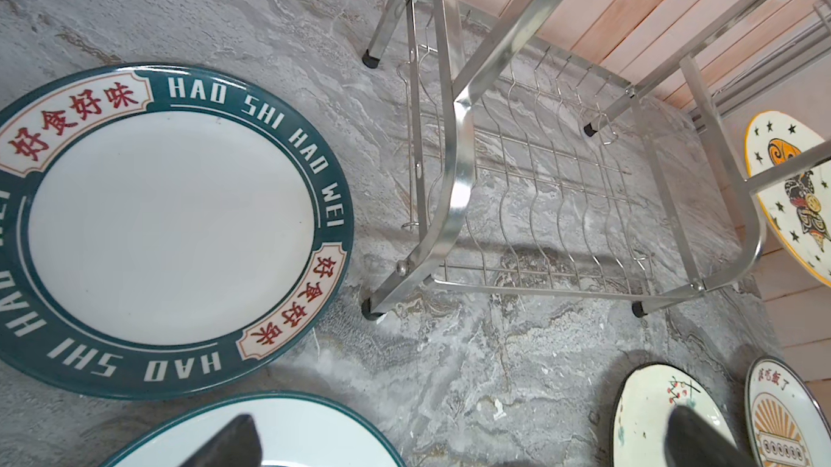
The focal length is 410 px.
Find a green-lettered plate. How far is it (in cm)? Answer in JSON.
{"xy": [142, 228], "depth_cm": 24.4}
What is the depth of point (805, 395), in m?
0.525
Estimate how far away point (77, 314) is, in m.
0.214
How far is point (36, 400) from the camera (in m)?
0.199
